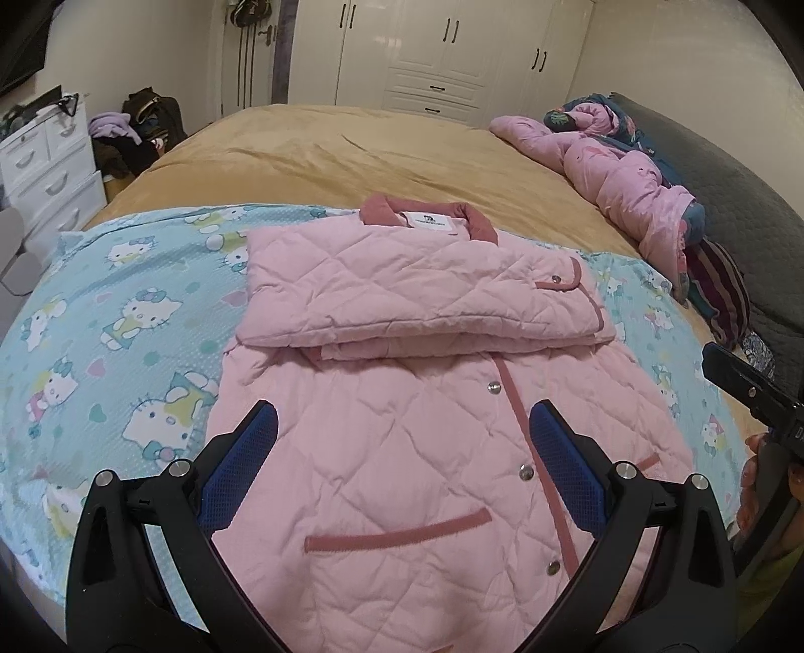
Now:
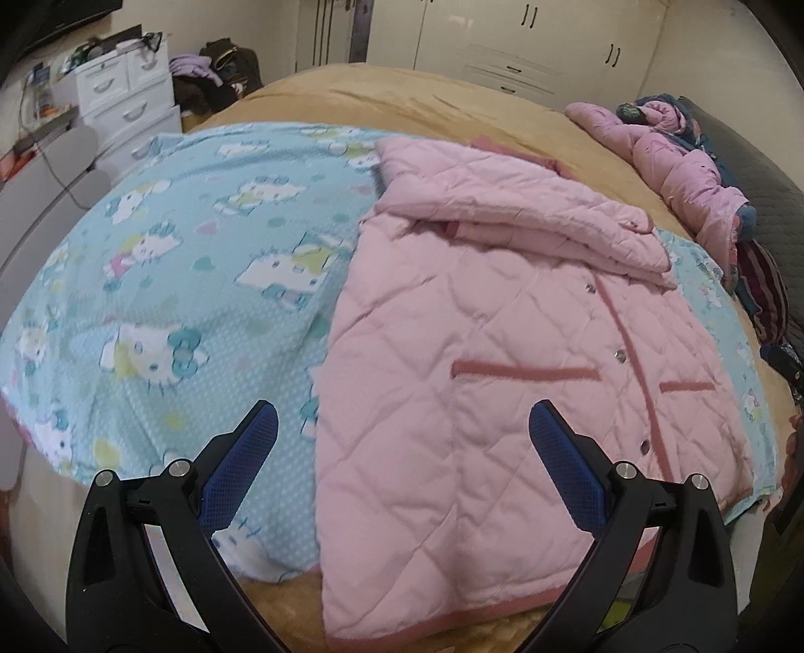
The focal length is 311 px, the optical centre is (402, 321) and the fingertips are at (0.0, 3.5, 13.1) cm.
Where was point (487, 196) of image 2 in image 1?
[351, 309]
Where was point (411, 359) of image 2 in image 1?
[264, 537]
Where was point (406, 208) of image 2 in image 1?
[260, 340]
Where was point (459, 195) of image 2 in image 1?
[315, 316]
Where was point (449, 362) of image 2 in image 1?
[301, 538]
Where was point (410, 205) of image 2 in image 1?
[263, 337]
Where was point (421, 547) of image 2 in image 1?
out of view
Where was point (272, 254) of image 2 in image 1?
[148, 402]
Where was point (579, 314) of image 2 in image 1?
[472, 434]
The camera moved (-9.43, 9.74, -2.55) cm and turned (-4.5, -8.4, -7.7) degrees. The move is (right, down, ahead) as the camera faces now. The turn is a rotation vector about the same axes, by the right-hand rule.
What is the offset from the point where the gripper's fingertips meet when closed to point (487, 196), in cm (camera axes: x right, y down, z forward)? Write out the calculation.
Match in image 1: (351, 309)
Lens distortion: too large to triangulate
Depth by eye ~ 30.5 cm
Right of the camera ~ 9.2 cm
Down from the camera ~ -13.3 cm
Offset = (right, down, depth) - fingertips = (9.2, -13.3, 30.5) - (0.0, 3.5, 13.1) = (9.2, -16.8, 17.4) cm
Between the fingers? no
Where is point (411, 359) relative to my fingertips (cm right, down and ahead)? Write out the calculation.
Match in image 1: (264, 537)
Lens distortion: too large to triangulate
Depth by eye ~ 20.7 cm
Right of the camera = (x - centre x) * depth / focal length = (411 - 402) * 20.7 / 311 = 0.6 cm
Down from the camera = (y - centre y) * depth / focal length = (359 - 321) * 20.7 / 311 = 2.5 cm
Offset = (right, down, depth) - fingertips = (0.6, 2.5, 20.7) - (0.0, 3.5, 13.1) = (0.6, -1.0, 7.6) cm
Between the fingers? no
